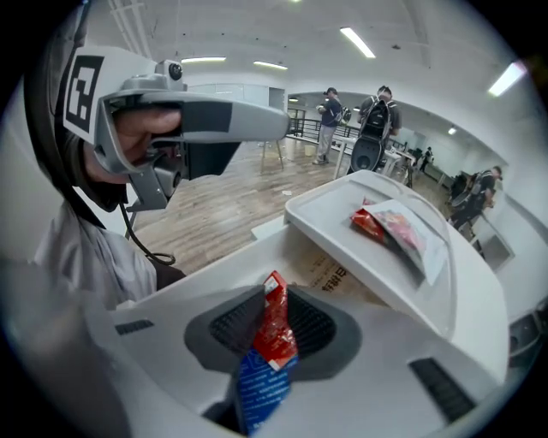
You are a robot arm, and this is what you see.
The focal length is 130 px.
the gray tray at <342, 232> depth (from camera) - 10.4cm
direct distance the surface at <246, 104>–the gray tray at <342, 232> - 12.3cm
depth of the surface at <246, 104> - 6.7cm
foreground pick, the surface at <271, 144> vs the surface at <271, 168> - the surface at <271, 168>
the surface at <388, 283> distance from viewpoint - 6.2cm
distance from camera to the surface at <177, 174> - 10.2cm
